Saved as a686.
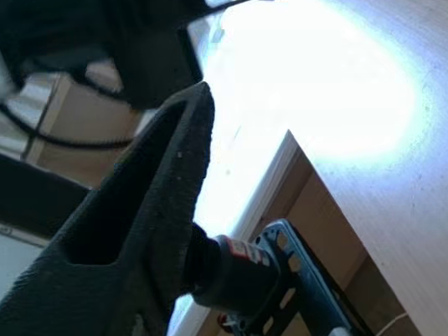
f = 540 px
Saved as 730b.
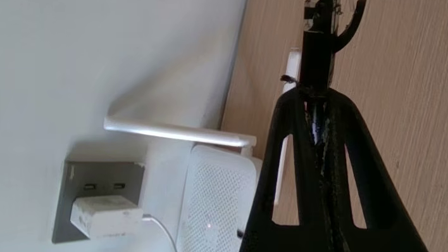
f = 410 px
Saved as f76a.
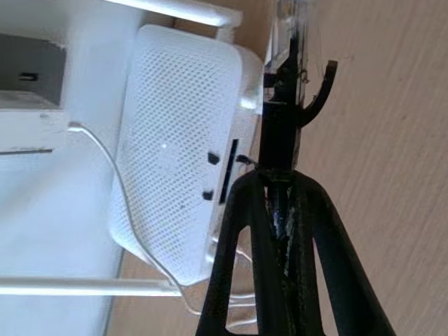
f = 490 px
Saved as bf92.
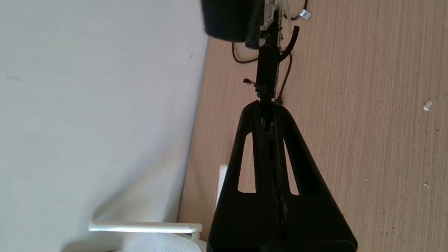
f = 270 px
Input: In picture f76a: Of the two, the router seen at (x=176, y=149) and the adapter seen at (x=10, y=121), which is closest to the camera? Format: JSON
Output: {"estimate": "adapter"}
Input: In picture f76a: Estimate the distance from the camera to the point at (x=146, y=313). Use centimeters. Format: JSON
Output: {"estimate_cm": 51.7}
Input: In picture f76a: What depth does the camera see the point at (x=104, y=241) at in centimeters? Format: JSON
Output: {"estimate_cm": 49.1}
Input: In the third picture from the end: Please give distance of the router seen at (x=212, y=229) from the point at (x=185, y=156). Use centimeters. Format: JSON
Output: {"estimate_cm": 9.5}
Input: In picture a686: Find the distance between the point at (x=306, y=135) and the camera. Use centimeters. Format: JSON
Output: {"estimate_cm": 71.4}
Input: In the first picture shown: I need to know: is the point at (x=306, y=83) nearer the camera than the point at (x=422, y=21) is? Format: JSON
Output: {"estimate": false}
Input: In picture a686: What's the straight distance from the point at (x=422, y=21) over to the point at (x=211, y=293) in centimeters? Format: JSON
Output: {"estimate_cm": 39.0}
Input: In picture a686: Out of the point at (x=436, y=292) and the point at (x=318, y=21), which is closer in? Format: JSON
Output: {"estimate": "point at (x=436, y=292)"}
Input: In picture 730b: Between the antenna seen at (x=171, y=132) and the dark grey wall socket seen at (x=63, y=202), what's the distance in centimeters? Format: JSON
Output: {"estimate_cm": 12.8}
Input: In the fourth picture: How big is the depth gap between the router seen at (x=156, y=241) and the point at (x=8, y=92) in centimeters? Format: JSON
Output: {"estimate_cm": 12.6}
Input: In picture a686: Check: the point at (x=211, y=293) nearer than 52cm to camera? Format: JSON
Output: {"estimate": false}
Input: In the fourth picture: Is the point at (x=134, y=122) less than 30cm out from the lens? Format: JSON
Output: {"estimate": false}
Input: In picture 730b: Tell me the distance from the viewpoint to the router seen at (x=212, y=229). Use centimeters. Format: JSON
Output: {"estimate_cm": 48.9}
